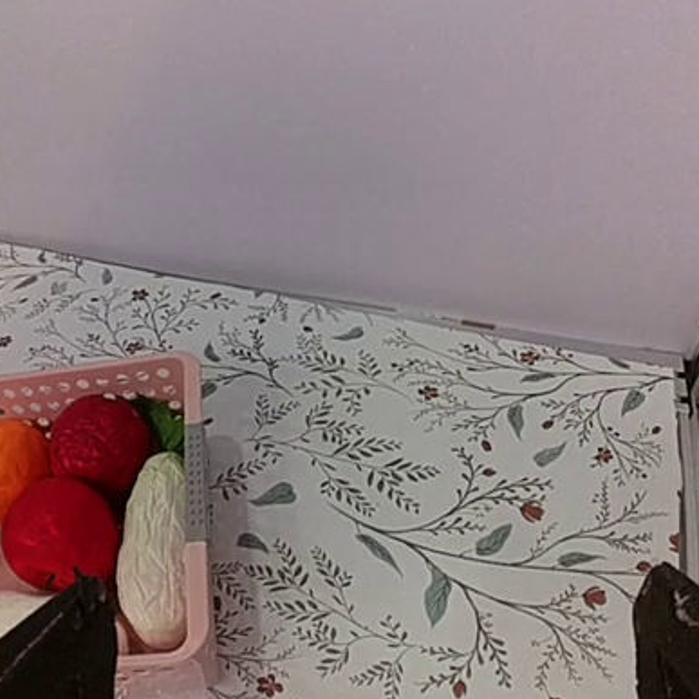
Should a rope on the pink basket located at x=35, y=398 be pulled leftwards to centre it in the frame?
no
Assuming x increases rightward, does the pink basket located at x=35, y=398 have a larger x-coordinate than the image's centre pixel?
no
